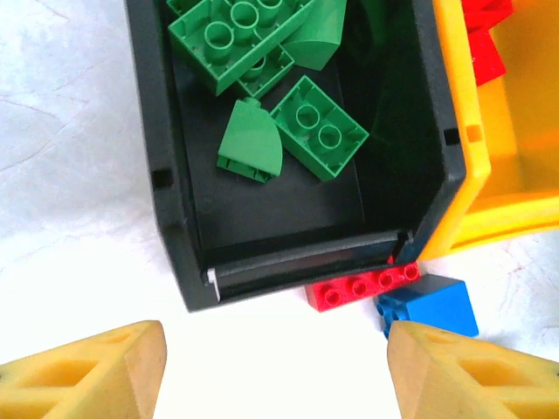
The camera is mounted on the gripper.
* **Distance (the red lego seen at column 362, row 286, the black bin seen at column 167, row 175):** 123 mm
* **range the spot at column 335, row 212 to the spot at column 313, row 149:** 41 mm
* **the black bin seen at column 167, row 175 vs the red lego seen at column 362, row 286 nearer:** The black bin
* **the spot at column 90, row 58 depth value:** 184 mm
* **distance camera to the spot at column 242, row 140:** 163 mm
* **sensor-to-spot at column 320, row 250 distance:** 158 mm
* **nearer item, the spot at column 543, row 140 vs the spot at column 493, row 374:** The spot at column 493, row 374
